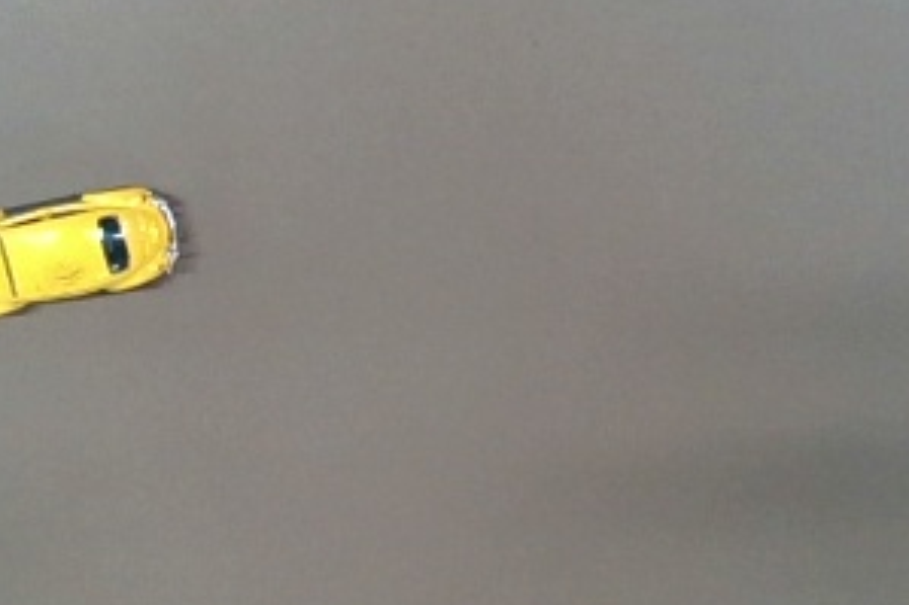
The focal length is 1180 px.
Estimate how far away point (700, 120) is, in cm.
53.4
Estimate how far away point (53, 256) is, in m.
0.516
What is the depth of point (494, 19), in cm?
52.8
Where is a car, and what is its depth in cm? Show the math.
Pixel: (59, 259)
Endpoints: (51, 201), (71, 299)
Size in the image = sqrt((71 - 51)^2 + (299 - 201)^2) = 100 px
Real size: about 4.5 cm
Distance from the camera = focal length * real size / size in the image = 1180 * 4.5 / 100 = 53.1 cm
